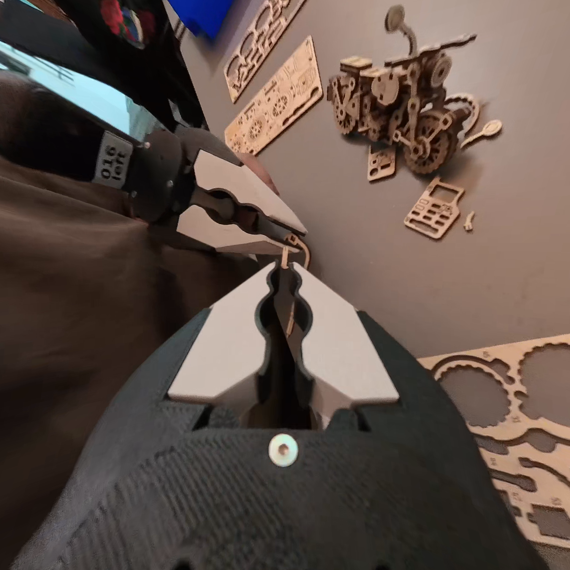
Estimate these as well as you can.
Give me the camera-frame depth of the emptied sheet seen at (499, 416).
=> 13.2 cm, roughly.
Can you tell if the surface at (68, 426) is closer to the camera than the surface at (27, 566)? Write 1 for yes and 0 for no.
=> 0
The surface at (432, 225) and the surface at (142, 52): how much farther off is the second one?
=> It's 66.2 cm deeper.
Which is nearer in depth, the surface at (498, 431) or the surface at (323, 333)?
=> The surface at (323, 333), by the look of it.
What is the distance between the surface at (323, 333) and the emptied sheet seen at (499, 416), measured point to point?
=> roughly 12.8 cm
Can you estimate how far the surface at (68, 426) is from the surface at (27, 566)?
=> That's roughly 17.4 cm.
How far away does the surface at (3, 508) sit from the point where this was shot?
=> It's about 13.4 cm away.
